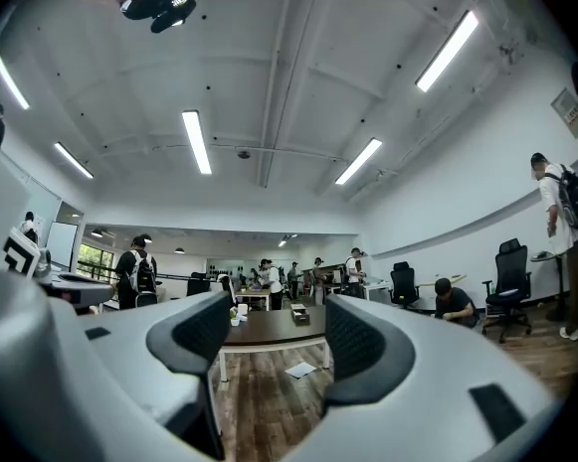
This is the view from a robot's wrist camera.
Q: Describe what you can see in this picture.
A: A wide, curved view shows a large room with white walls, a white ceiling and long bright lights. Several people are standing around, some wearing backpacks, and one person in dark clothes is low down near the right wall. There are black office chairs, a table with a brown top in the middle, and grey and black gripper parts close to the camera.
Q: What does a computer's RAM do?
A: It holds data temporarily while programs run.
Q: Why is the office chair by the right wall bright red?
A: It isn't red; it's black.
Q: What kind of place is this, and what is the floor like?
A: It is a large indoor room like an office or workshop, with a brown wood-look floor.
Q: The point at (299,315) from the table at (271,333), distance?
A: 1.0 feet
